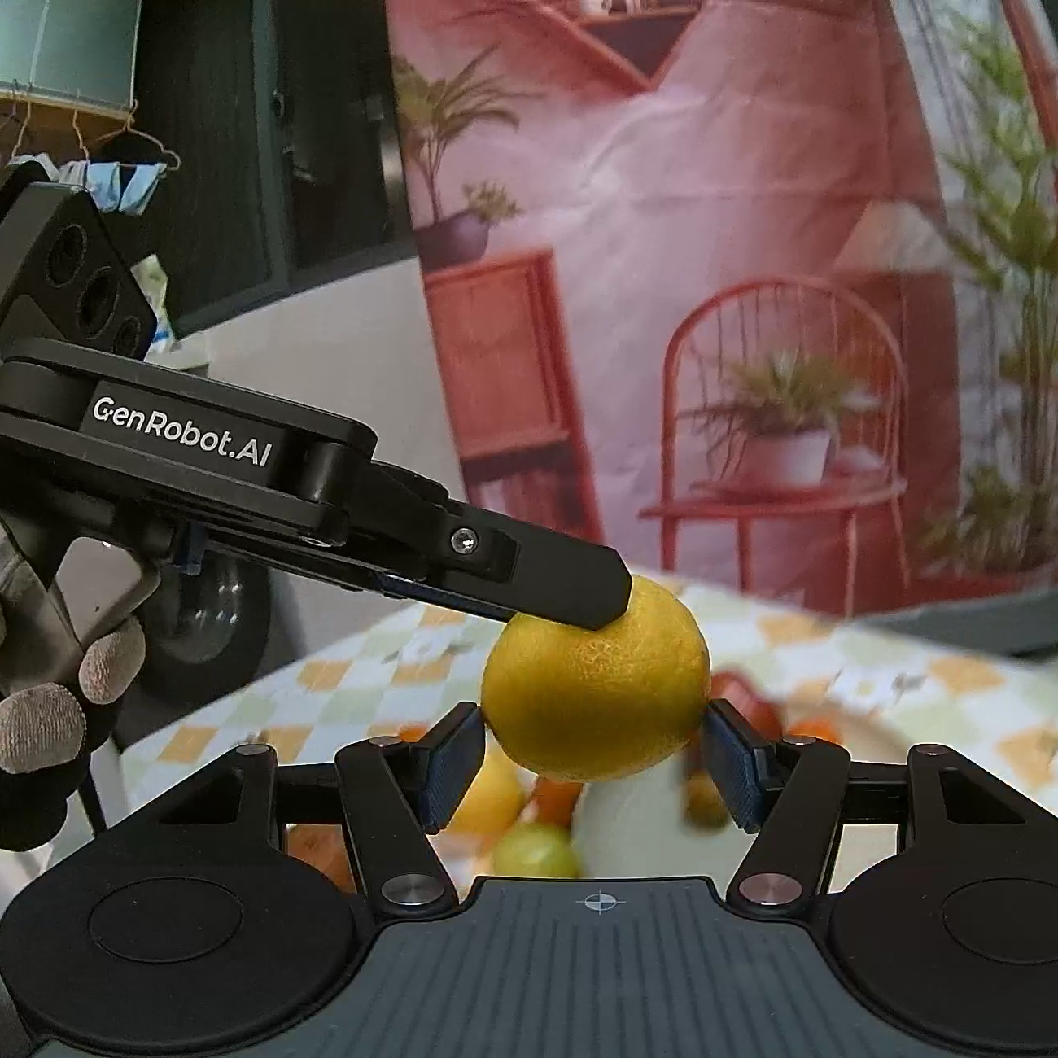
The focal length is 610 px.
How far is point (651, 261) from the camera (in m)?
0.823
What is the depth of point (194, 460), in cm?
7.6
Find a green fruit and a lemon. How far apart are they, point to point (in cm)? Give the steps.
Green fruit: pixel (532, 850), depth ≈ 27.5 cm
Lemon: pixel (578, 706), depth ≈ 12.6 cm
Gap in the image plane ≈ 11.2 cm
Depth gap = 27.5 − 12.6 = 14.9 cm
Straight-line distance = √(gap in the image plane² + depth gap²) = √(11.2² + 14.9²) = 18.6 cm
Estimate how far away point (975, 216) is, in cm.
74.0
